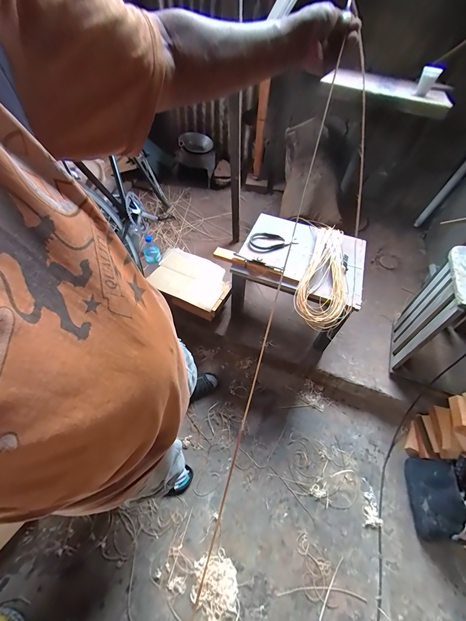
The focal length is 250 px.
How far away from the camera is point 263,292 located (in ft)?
4.727

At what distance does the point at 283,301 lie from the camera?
1358 millimetres

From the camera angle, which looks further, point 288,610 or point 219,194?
point 219,194

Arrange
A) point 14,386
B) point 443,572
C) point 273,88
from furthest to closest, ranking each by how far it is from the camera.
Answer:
1. point 273,88
2. point 443,572
3. point 14,386

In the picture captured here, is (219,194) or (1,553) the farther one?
(219,194)

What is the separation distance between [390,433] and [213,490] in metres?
0.781

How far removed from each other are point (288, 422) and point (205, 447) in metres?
0.374

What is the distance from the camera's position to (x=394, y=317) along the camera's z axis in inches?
54.81

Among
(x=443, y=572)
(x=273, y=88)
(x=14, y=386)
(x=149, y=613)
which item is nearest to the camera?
(x=14, y=386)

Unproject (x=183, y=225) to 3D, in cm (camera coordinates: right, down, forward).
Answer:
(-33.4, -57.6, 171.4)

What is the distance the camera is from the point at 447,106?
1.237m

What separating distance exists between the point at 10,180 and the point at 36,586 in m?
1.227

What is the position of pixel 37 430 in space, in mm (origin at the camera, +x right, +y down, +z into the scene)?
(-133, 82, 173)

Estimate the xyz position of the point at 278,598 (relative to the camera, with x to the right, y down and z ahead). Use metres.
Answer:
(0.140, 0.891, 0.785)

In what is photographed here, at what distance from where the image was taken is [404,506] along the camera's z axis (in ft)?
3.069

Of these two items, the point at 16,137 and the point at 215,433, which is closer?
the point at 16,137

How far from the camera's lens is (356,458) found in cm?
103.7

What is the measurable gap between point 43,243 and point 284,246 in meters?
0.987

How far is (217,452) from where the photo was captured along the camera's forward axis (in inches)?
40.55

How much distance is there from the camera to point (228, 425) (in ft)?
3.586

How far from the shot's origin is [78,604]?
768mm

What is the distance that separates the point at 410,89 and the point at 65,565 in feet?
8.143

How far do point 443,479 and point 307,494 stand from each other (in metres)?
0.469
